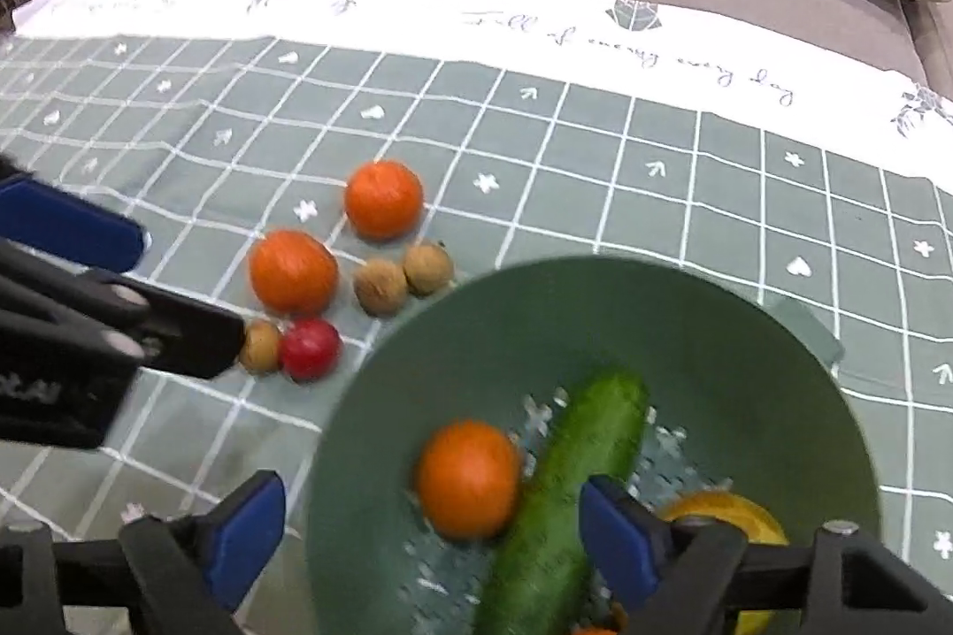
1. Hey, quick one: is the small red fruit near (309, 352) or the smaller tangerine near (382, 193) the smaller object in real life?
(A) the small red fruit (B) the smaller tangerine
(A)
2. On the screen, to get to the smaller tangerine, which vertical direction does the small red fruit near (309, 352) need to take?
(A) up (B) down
(A)
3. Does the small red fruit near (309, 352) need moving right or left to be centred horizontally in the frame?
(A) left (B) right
(B)
